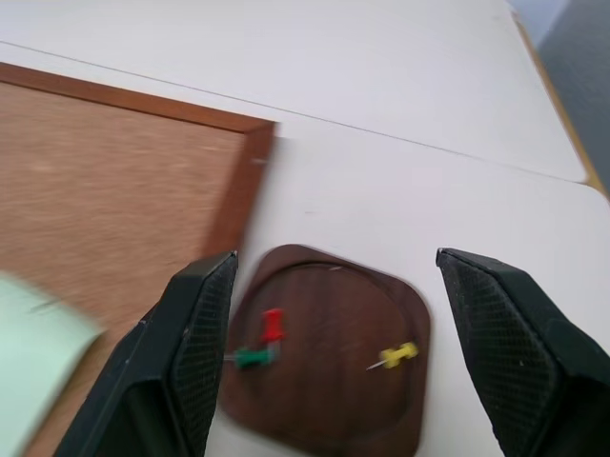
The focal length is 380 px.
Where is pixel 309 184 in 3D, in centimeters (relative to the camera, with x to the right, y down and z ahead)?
(0.6, -2.8, 23.8)

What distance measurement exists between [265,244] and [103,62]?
210mm

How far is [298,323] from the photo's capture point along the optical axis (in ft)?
0.549

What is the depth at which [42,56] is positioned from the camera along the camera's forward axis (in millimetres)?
281

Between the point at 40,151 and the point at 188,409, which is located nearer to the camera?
the point at 188,409

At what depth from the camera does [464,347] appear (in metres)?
0.090

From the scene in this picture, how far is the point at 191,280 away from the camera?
7.7 cm

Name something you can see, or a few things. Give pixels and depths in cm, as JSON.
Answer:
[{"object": "dark brown tray", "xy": [381, 315], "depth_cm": 17.7}, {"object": "red pushpin", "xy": [273, 325], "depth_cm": 16.3}]

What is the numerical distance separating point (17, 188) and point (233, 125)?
0.121 meters

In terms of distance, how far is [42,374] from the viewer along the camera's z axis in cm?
13.5

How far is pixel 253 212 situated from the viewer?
199 millimetres

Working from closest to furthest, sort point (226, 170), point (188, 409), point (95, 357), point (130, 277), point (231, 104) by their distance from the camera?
point (188, 409)
point (95, 357)
point (130, 277)
point (226, 170)
point (231, 104)

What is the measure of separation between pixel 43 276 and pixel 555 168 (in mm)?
352

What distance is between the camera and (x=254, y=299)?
170mm

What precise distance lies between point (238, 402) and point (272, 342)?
0.089 feet

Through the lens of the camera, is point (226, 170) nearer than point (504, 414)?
No

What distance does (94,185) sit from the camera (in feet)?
0.638

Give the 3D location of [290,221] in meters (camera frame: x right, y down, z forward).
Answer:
(-0.006, -0.004, 0.216)
